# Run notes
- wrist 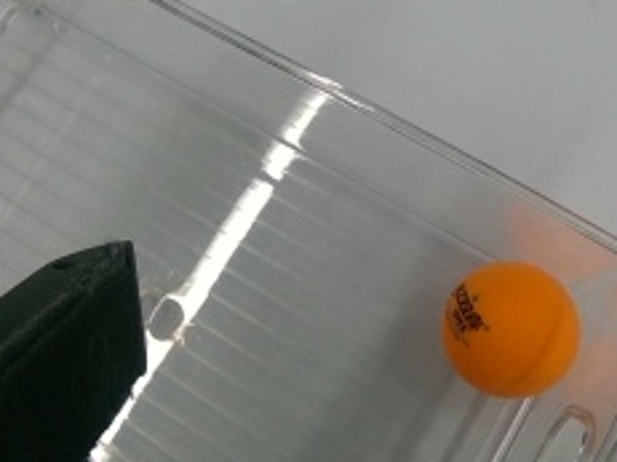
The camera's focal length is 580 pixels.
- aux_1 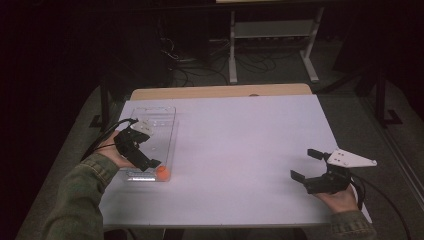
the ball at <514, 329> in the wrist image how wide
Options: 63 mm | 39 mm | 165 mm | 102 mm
39 mm

